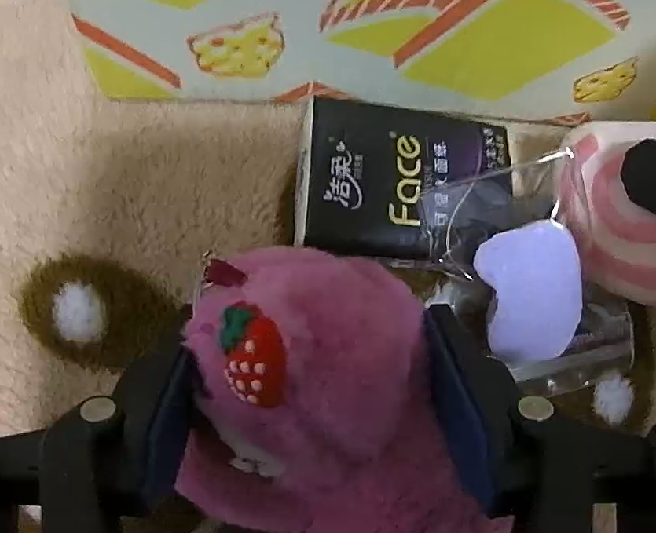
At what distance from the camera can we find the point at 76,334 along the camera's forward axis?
13.1 centimetres

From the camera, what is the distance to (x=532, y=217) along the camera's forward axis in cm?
12.7

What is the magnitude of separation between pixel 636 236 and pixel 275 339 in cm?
9.4

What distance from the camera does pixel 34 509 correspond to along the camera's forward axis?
11.3 centimetres

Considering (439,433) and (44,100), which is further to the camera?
(44,100)

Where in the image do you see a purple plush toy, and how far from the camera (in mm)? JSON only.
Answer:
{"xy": [314, 409], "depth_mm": 88}

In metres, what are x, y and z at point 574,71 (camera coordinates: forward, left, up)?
(0.139, -0.085, 0.063)

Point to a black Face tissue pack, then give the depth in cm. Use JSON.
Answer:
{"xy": [386, 190], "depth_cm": 13.1}

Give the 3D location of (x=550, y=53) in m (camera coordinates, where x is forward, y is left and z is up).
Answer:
(0.131, -0.071, 0.065)

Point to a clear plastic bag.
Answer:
[550, 307]

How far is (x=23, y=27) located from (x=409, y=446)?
0.686 ft

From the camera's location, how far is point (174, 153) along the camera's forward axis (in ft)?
0.483

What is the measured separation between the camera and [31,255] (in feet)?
0.440

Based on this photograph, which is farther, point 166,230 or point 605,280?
point 166,230

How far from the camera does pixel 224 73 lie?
5.42 inches

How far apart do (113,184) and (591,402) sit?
178mm

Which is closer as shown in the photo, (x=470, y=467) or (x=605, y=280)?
(x=470, y=467)

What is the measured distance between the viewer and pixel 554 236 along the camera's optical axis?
114 mm

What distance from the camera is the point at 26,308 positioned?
130 millimetres
